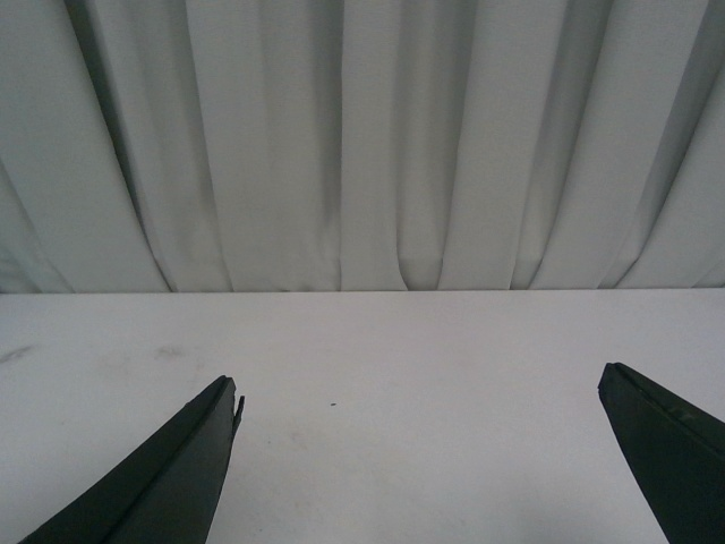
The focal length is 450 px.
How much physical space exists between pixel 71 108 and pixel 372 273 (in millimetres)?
373

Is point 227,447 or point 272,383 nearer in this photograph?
point 227,447

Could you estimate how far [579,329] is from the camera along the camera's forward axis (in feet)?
1.769

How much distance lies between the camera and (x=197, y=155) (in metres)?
0.494

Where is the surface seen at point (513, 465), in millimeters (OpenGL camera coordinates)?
(127, -158, -378)

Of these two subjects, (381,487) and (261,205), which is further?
(261,205)

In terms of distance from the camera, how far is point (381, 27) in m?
0.403

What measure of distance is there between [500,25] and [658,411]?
414mm

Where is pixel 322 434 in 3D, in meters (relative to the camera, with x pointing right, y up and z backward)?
(-0.037, -0.142, -0.408)

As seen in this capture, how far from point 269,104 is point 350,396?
30.1 cm

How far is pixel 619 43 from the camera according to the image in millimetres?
414

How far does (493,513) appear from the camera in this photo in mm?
340

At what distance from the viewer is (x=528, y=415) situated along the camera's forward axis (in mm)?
424

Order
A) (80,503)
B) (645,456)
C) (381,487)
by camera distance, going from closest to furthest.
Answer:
(80,503)
(645,456)
(381,487)

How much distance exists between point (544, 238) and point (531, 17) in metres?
0.256

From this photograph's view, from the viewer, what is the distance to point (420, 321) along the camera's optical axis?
21.88 inches

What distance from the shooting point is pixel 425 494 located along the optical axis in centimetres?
35.5

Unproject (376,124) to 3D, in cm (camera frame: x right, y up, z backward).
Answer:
(1.4, 15.4, -45.2)

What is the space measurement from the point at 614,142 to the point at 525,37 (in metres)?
0.150

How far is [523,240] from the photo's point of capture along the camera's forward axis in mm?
559

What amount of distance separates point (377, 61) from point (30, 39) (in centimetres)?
32.3

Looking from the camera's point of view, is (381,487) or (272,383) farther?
(272,383)

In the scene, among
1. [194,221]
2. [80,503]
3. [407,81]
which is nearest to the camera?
[80,503]
